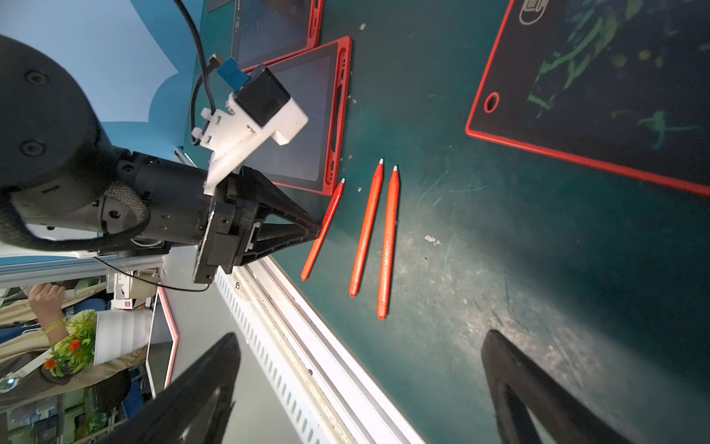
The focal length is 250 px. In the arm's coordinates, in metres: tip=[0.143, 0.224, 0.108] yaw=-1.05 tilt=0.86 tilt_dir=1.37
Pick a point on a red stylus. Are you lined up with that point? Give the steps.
Red stylus: at (393, 196)
Spot straight below the gripper: (453, 295)
Gap right in the picture ~ -0.046 m
Gap up in the picture ~ 0.065 m
Picture right, in the arm's axes = (cos(yaw), sin(yaw)) = (cos(-1.05), sin(-1.05)) = (0.498, -0.867)
Picture up, in the arm's axes = (-sin(yaw), cos(yaw)) = (0.867, 0.498)
Move = gap right * picture right + gap up * picture up = -0.046 * (0.498, -0.867) + 0.065 * (0.867, 0.498) = (0.033, 0.072) m
Target = tip + move = (0.143, 0.224) + (0.033, 0.072) = (0.176, 0.296) m
Distance to move = sqrt(0.033**2 + 0.072**2) = 0.079 m
Lined up (within 0.02 m)? 0.079 >= 0.02, so no
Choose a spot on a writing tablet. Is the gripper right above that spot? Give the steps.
Writing tablet: at (592, 93)
Spot straight below the gripper: (453, 295)
Gap right in the picture ~ 0.073 m
Gap up in the picture ~ 0.108 m
Picture right, in the arm's axes = (cos(yaw), sin(yaw)) = (cos(-1.05), sin(-1.05)) = (0.498, -0.867)
Picture up, in the arm's axes = (-sin(yaw), cos(yaw)) = (0.867, 0.498)
Move = gap right * picture right + gap up * picture up = 0.073 * (0.498, -0.867) + 0.108 * (0.867, 0.498) = (0.130, -0.010) m
Target = tip + move = (0.143, 0.224) + (0.130, -0.010) = (0.273, 0.214) m
Distance to move = sqrt(0.130**2 + (-0.010)**2) = 0.130 m
Lined up (within 0.02 m)? 0.130 >= 0.02, so no
